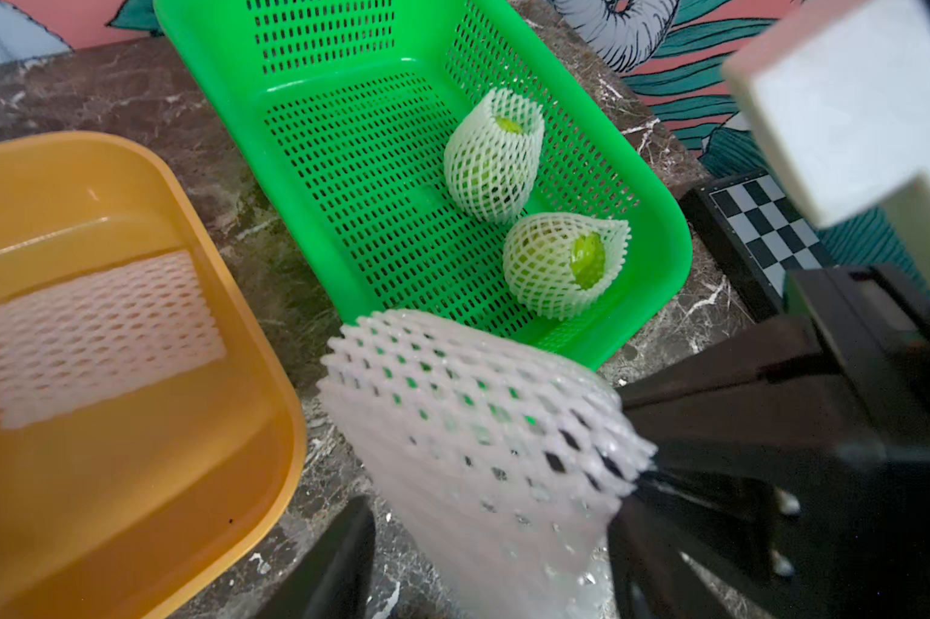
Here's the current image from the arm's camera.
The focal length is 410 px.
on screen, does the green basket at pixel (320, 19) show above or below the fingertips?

above

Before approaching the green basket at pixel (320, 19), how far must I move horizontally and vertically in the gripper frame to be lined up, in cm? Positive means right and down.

(-14.6, -12.1)

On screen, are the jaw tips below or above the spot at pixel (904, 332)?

below

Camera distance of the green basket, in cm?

35.5

